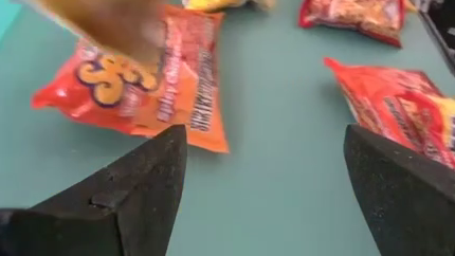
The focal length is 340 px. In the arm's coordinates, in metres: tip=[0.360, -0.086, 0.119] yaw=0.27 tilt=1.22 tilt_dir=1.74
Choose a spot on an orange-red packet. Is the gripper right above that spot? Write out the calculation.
Orange-red packet: pixel (148, 87)
Where the gripper would land: below the image
Error right in the image ≈ -0.048 m
Error up in the image ≈ 0.100 m
Image right, in the arm's axes = (cos(yaw), sin(yaw)) = (cos(0.27), sin(0.27)) = (0.964, 0.267)
Image up, in the arm's axes = (-sin(yaw), cos(yaw)) = (-0.267, 0.964)
Move = error right · image right + error up · image up = -0.048 · (0.964, 0.267) + 0.100 · (-0.267, 0.964) = (-0.073, 0.084) m
Goal = tip + move = (0.360, -0.086) + (-0.073, 0.084) = (0.287, -0.002) m
Length of the move = √((-0.073)² + 0.084²) = 0.111 m
Lined up (within 0.02 m)? 0.111 ≥ 0.02, so no
